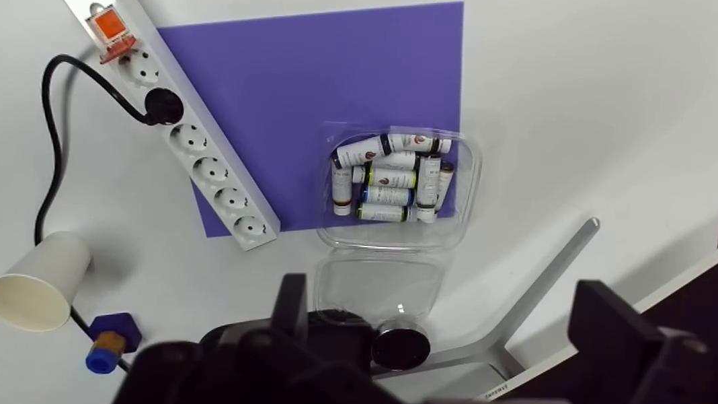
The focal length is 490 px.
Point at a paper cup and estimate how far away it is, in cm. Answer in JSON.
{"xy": [31, 293], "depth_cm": 58.6}
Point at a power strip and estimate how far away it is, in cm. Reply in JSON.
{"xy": [112, 17], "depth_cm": 47.1}
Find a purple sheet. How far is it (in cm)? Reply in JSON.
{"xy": [288, 73], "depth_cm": 54.4}
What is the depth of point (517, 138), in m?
0.597
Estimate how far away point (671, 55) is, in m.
0.552
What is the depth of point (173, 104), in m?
0.510
